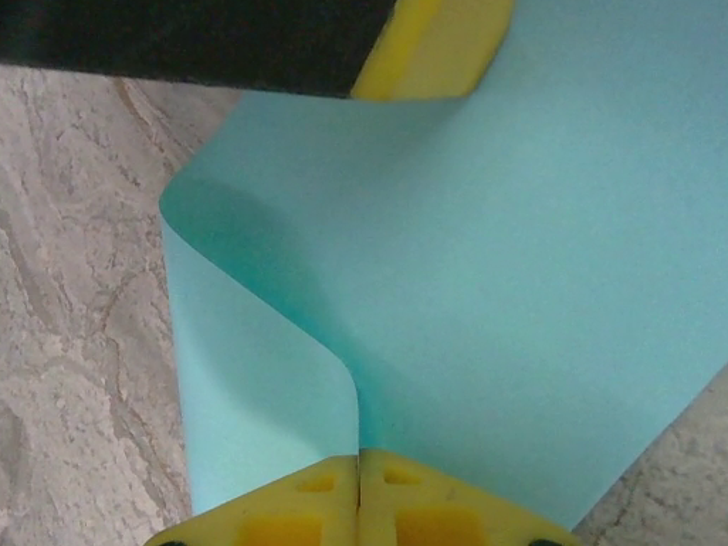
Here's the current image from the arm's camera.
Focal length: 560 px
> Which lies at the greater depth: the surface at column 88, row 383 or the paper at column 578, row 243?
surface at column 88, row 383
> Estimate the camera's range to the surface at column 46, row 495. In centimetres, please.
14.3
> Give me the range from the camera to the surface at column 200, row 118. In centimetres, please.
12.2
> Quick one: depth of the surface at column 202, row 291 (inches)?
4.7
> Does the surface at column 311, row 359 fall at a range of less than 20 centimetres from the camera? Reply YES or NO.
YES
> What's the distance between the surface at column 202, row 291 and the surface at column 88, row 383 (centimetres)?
4.4
